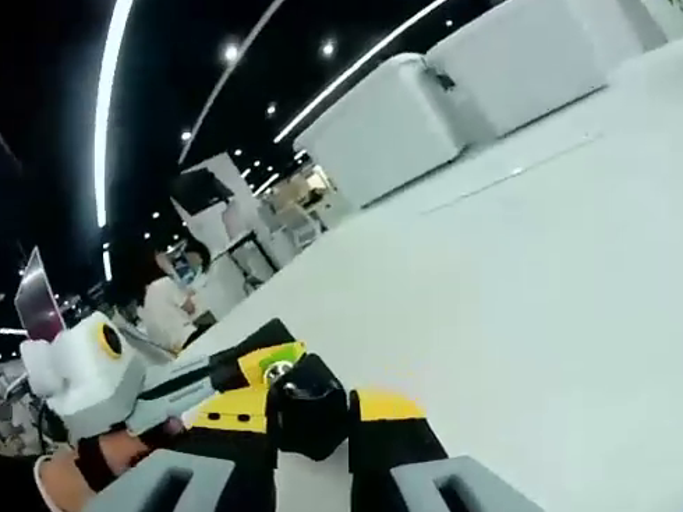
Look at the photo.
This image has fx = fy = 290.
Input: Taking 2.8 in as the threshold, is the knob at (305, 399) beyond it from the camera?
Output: yes
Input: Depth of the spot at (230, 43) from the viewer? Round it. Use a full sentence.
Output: The spot at (230, 43) lies at roughly 247 cm from the camera.
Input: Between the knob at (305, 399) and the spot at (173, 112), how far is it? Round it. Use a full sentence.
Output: In the real scene, the spot at (173, 112) and the knob at (305, 399) are separated by 402 cm, point to point.
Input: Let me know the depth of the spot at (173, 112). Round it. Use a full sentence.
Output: The range from the camera to the spot at (173, 112) is 297 cm.
